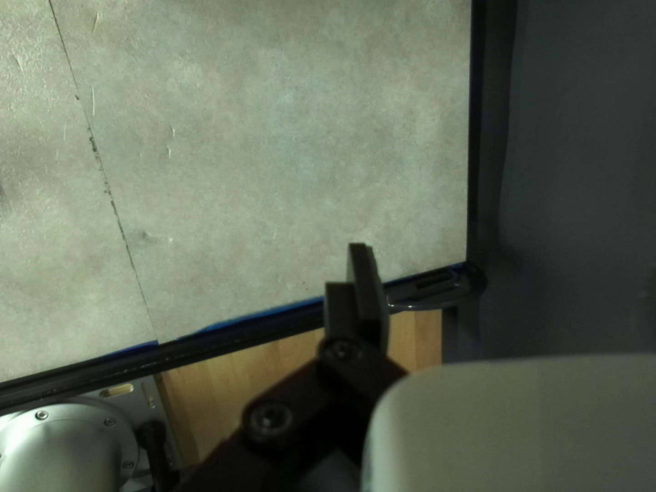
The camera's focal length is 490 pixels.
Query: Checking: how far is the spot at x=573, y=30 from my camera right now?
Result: 39.7 cm
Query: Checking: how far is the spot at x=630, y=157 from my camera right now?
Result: 37.5 cm
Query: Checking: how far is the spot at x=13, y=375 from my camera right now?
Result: 39.4 cm
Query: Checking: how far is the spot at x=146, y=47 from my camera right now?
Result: 33.1 cm
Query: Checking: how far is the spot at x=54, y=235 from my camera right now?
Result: 36.1 cm
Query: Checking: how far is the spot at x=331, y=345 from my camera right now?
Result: 10.8 cm
